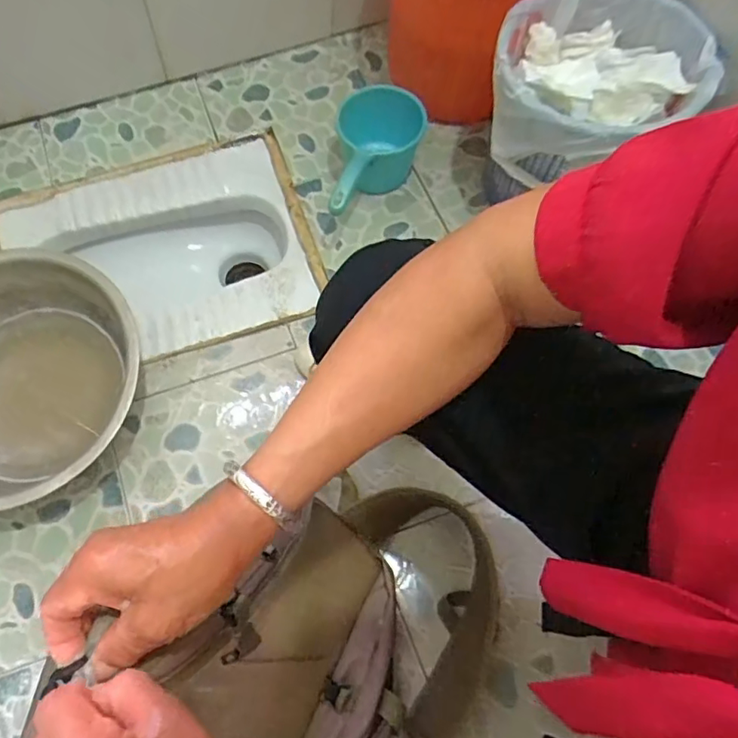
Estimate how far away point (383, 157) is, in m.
0.815
